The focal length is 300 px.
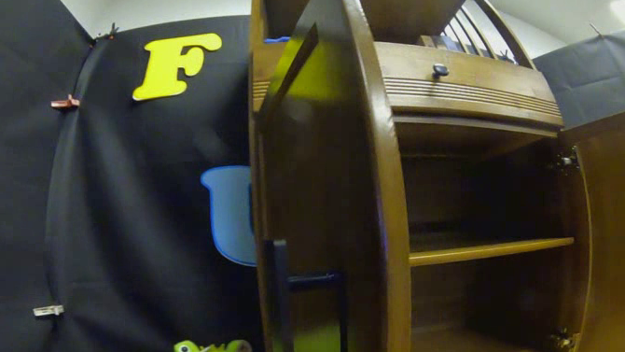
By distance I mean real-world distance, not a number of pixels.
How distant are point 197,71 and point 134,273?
28.79 inches

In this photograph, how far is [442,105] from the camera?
42.0 cm

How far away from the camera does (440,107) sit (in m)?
0.420

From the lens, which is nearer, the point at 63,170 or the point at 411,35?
the point at 63,170

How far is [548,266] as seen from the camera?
1.493 feet

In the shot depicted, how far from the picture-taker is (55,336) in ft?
1.515

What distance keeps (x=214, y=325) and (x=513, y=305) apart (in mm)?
807

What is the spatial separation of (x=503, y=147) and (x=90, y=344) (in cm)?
123.6

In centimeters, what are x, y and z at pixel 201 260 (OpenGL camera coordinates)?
(-30.2, -25.1, -74.0)

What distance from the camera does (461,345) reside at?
53.9 centimetres

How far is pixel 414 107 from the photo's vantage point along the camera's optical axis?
1.372 feet

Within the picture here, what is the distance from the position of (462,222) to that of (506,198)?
0.150 metres

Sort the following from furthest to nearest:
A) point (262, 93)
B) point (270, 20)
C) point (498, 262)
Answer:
point (270, 20), point (498, 262), point (262, 93)

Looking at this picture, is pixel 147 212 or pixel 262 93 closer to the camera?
pixel 262 93

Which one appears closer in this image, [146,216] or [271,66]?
[271,66]

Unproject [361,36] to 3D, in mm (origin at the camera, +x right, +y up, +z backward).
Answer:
(24, 76, -127)

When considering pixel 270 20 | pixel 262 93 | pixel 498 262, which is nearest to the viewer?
pixel 262 93

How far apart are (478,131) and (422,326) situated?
58.4cm

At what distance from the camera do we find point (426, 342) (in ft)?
1.967

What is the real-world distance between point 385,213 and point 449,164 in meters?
0.731

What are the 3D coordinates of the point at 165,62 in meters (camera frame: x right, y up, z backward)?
(-0.481, 0.469, -0.871)

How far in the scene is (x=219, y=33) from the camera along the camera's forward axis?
37.60 inches

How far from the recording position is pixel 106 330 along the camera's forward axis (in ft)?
1.961
